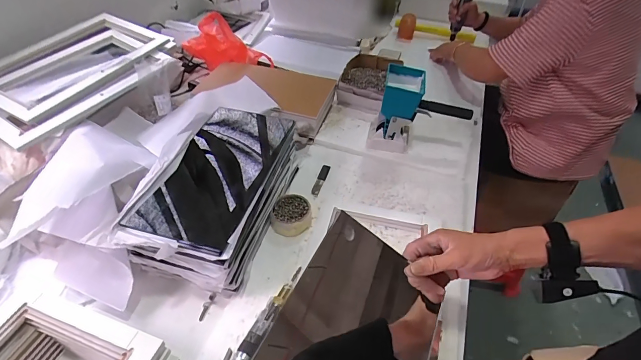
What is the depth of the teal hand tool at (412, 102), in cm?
90.0
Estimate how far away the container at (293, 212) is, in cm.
76.0
